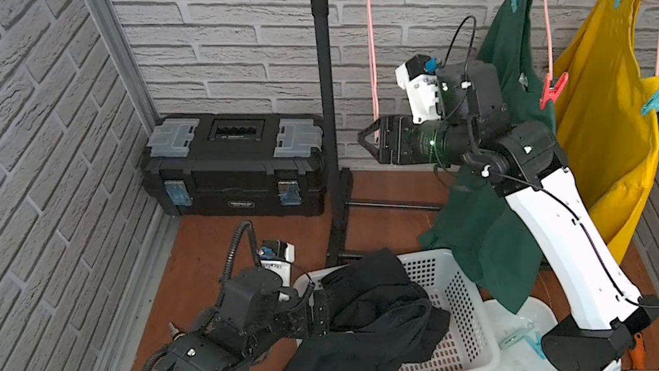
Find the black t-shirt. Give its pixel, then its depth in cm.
(378, 321), 77.7 cm
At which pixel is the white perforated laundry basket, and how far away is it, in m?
(465, 345), 0.903 m
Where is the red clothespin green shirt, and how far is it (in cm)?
(553, 94), 57.0 cm
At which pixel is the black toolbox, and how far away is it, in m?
(201, 164), 1.006 m
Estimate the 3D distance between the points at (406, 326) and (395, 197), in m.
0.470
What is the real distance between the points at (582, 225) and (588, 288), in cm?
6.9
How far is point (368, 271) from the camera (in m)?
0.920
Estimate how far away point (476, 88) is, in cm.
50.7
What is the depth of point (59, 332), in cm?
81.7
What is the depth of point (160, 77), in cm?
105.3
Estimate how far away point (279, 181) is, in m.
1.019
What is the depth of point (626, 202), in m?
0.616
